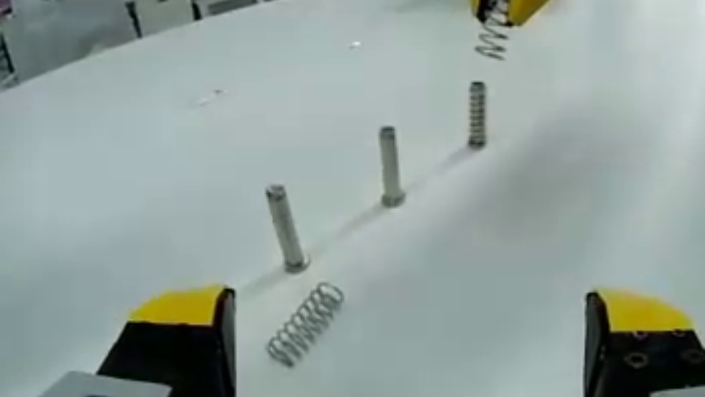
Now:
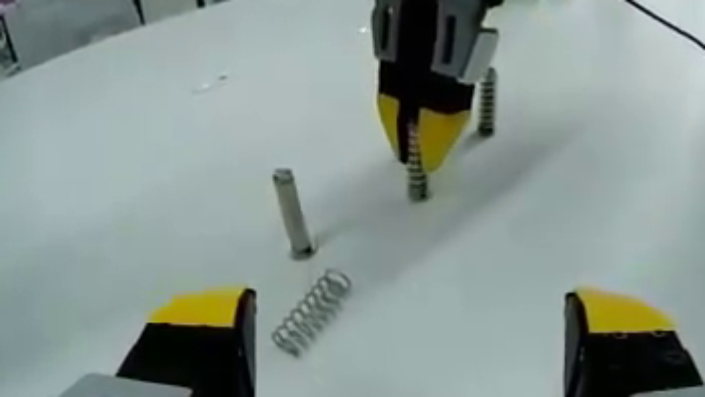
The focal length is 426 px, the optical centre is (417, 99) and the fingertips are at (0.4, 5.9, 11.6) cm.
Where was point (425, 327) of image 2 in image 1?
[416, 337]
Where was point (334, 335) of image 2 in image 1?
[327, 345]
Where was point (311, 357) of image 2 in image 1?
[305, 368]
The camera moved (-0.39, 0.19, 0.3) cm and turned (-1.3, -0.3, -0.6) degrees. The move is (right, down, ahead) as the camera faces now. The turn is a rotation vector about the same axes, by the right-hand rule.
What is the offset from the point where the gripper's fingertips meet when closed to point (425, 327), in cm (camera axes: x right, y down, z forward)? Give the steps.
Match in image 1: (416, 337)
Lens distortion: too large to triangulate
Estimated depth ≈ 19.0 cm
Right of the camera ≈ 0.4 cm
Down from the camera ≈ 11.3 cm
Offset = (right, down, depth) - fingertips = (0.4, 11.3, 19.0) - (0.4, 5.9, 11.6) = (0.0, 5.4, 7.4) cm
Between the fingers? no
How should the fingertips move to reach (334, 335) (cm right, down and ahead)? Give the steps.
Match in image 1: (327, 345)
Lens distortion: too large to triangulate
Estimated depth ≈ 18.6 cm
Right of the camera ≈ -4.1 cm
Down from the camera ≈ 11.7 cm
Offset = (right, down, depth) - fingertips = (-4.1, 11.7, 18.6) - (0.4, 5.9, 11.6) = (-4.5, 5.8, 7.0) cm
Between the fingers? no
